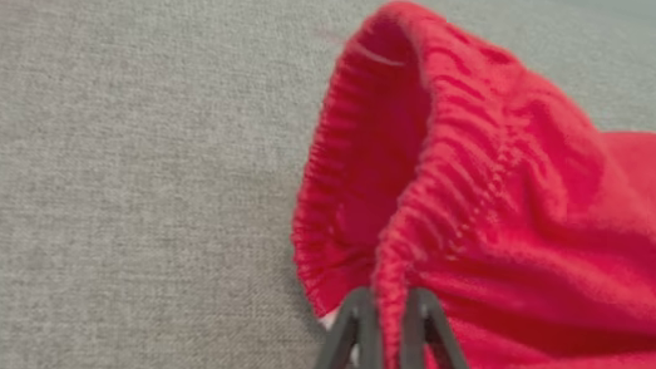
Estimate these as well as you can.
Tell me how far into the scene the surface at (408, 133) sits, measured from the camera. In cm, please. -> About 13.9 cm.
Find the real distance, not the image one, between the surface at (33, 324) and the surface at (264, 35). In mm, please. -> About 133 mm.
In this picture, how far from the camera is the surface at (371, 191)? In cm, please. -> About 14.4 cm.
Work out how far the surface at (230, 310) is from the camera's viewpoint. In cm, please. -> About 14.7 cm.
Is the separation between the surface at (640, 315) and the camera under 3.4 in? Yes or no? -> No.
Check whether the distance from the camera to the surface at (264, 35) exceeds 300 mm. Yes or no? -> No.
